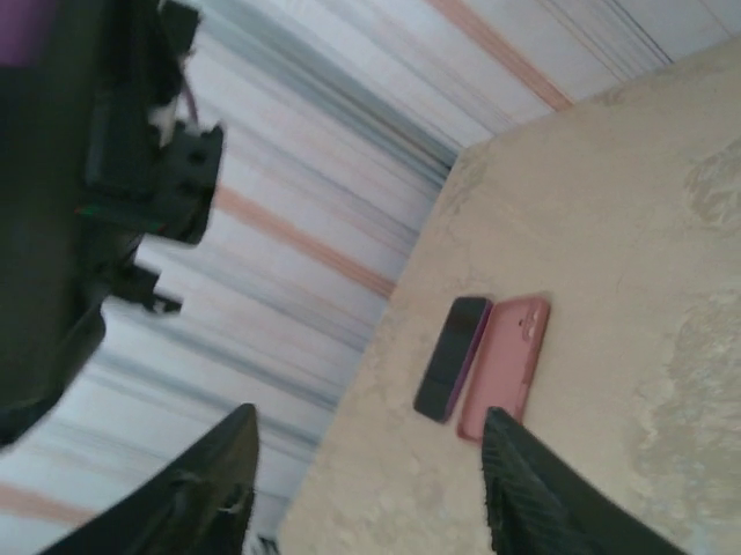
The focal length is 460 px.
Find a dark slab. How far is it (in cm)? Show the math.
Pixel: (453, 359)
Endpoints: (428, 418), (476, 296)
Span in pixels = sqrt((476 - 428)^2 + (418 - 296)^2) = 131 px
Actual span: about 14.7 cm
Distance = focal length * actual span / span in pixels = 460 * 14.7 / 131 = 51.6 cm
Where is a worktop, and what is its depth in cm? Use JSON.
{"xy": [650, 230], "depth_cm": 37.5}
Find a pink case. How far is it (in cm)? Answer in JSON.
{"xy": [504, 368], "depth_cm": 44.1}
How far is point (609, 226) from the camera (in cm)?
41.5
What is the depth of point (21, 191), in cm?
15.5
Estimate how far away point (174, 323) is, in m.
0.708
